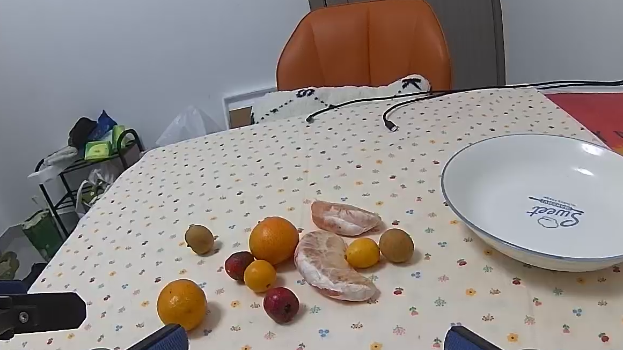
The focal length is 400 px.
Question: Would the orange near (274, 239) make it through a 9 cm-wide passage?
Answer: Yes

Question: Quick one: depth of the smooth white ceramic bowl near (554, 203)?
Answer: Around 32.2 cm.

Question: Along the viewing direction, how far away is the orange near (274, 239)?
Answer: Approximately 32.0 cm.

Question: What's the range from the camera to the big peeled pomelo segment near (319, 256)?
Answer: Roughly 30.9 cm.

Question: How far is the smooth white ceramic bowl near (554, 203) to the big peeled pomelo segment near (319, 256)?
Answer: 22.2 cm or so.

